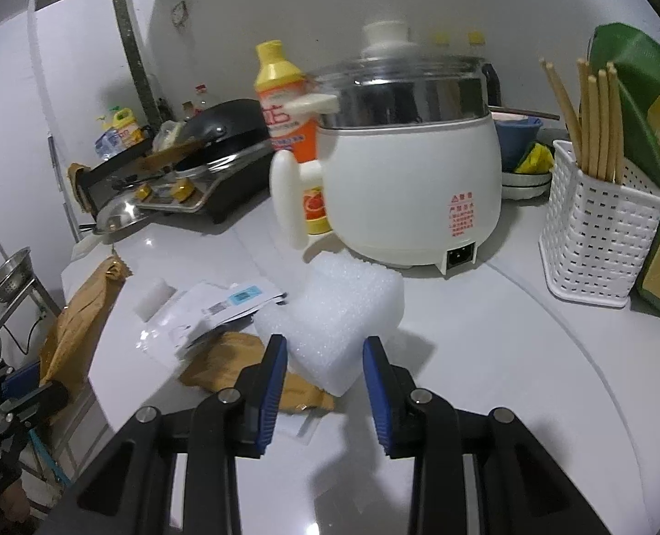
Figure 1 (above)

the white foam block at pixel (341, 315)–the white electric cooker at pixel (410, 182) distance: 11.6 cm
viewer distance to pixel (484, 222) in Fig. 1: 21.2 cm
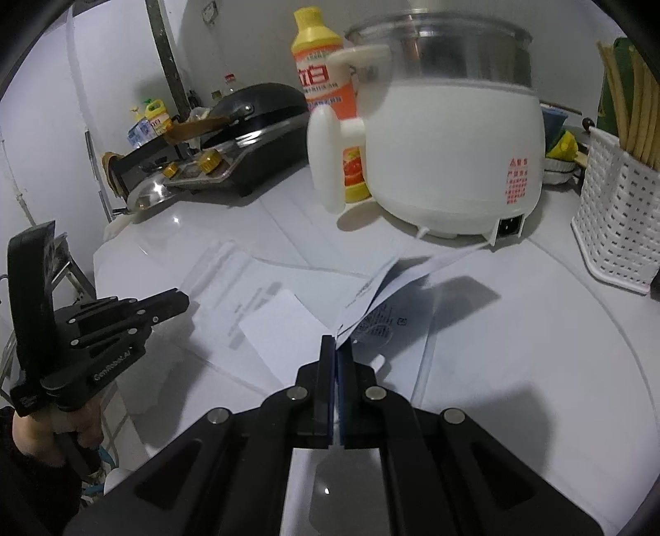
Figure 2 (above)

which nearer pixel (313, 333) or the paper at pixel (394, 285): The paper at pixel (394, 285)
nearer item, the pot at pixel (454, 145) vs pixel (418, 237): The pot at pixel (454, 145)
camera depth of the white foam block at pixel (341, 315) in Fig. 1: 12.6 cm
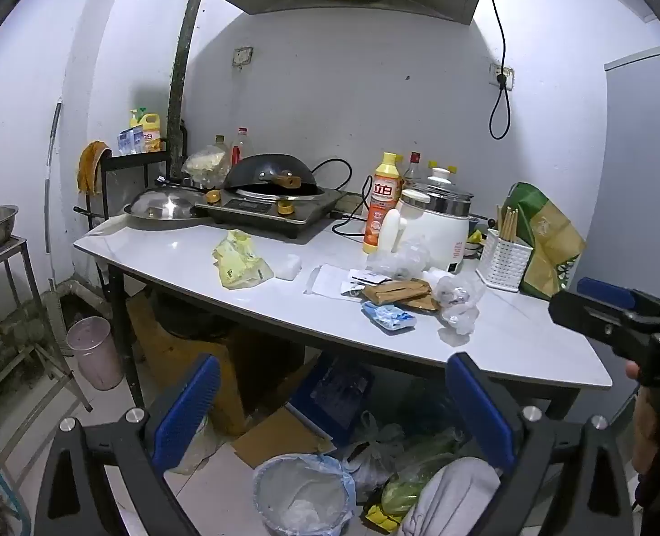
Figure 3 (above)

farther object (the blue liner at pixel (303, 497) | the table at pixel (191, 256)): The blue liner
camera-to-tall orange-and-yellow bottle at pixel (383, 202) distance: 58.9 cm
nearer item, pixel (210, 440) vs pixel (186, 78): Pixel (210, 440)
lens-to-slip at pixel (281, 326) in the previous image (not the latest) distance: 18.2 cm
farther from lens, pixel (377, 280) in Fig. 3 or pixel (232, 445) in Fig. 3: Pixel (232, 445) in Fig. 3
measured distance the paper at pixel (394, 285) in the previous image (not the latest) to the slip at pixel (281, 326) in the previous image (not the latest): 9.7 cm
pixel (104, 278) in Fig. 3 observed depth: 96.8 cm
